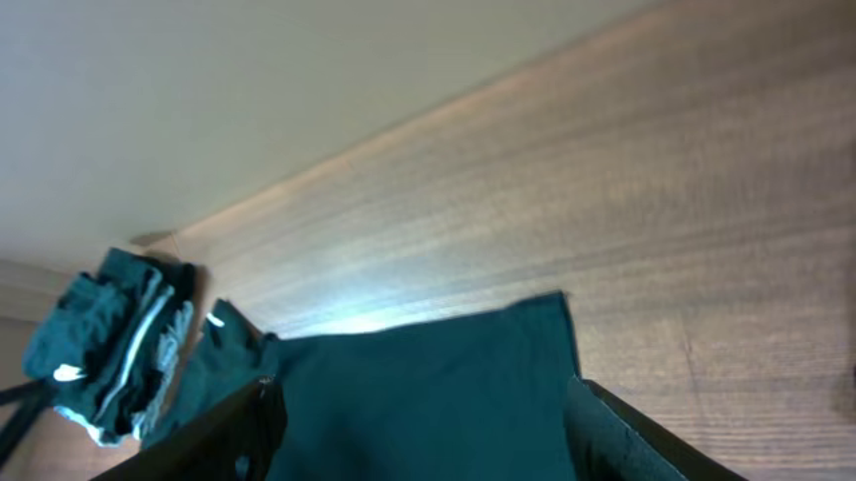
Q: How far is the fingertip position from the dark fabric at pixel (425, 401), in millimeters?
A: 325
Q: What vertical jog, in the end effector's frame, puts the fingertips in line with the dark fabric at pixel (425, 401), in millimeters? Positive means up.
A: -230
